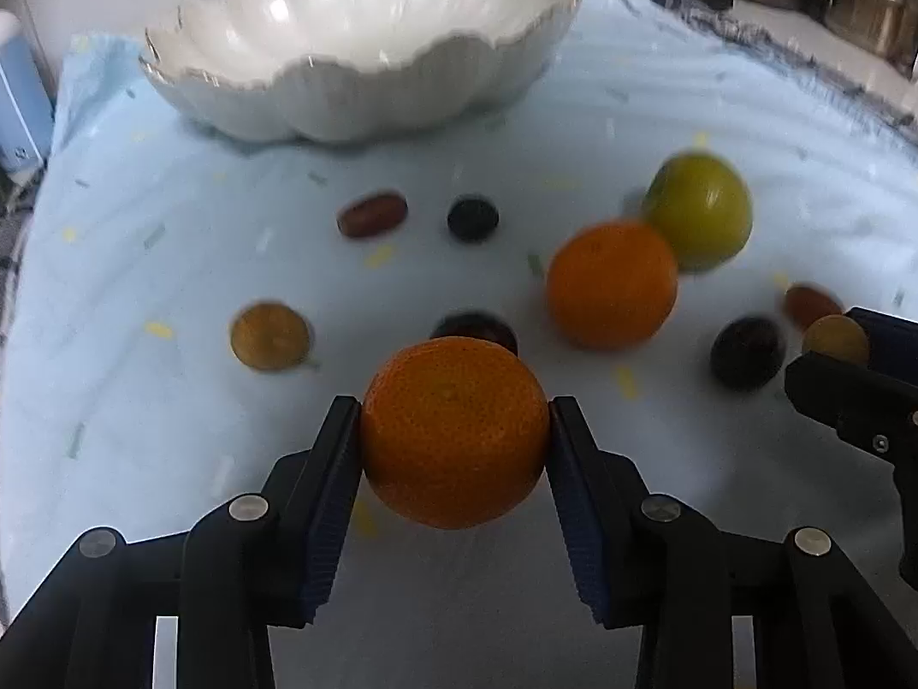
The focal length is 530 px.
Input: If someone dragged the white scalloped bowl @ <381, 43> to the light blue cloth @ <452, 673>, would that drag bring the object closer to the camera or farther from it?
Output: Closer.
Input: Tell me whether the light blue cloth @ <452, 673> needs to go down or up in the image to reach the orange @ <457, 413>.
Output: Up.
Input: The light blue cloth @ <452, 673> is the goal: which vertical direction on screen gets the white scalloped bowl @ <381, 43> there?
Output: Down.
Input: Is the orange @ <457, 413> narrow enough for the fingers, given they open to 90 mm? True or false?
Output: True.
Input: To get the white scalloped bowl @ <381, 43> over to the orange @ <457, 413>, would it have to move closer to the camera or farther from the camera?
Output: Closer.
